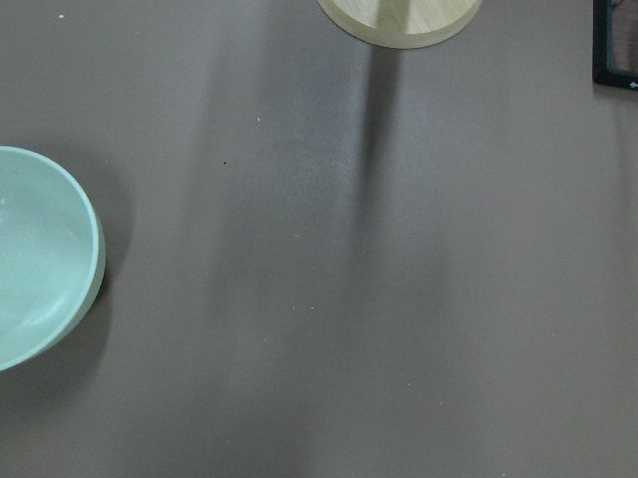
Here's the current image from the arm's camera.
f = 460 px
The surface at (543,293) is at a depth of 33.3 centimetres.
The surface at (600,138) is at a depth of 36.6 centimetres.
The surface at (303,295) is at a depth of 32.4 centimetres.
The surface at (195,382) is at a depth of 30.6 centimetres.
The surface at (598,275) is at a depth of 33.9 centimetres.
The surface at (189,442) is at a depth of 29.8 centimetres.
